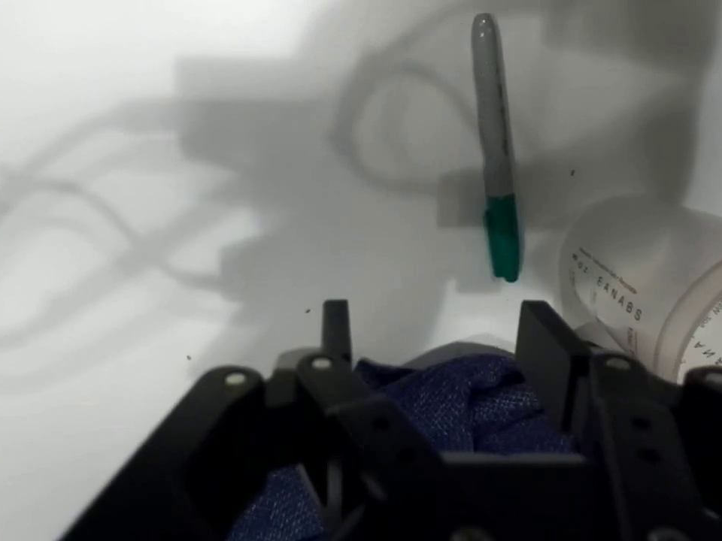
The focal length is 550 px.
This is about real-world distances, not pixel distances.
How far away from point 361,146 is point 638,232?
13.4 cm

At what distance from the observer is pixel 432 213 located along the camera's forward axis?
0.29 meters

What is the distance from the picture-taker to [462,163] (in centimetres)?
28.2

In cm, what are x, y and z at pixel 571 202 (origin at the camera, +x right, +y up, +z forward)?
(11.2, 3.6, 30.2)

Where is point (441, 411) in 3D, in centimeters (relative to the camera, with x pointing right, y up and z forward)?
(4.1, -7.4, 29.0)

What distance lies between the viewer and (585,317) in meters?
0.33

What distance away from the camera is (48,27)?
22.5 centimetres

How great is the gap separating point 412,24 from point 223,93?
0.09m

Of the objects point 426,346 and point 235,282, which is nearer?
point 235,282

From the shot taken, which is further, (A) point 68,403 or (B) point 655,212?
(A) point 68,403

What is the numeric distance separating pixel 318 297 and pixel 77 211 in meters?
0.13

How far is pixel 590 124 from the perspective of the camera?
28.6 cm

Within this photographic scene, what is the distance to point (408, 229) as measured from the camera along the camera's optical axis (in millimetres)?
292

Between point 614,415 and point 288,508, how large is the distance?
0.27 m

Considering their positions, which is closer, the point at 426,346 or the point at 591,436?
the point at 591,436

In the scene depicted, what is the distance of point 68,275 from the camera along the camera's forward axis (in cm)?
27.0

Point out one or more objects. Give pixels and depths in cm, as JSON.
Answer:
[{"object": "pen", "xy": [495, 143], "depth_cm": 28.1}, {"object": "cup", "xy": [628, 278], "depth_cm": 25.4}]

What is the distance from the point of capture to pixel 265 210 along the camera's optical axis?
27.4 cm
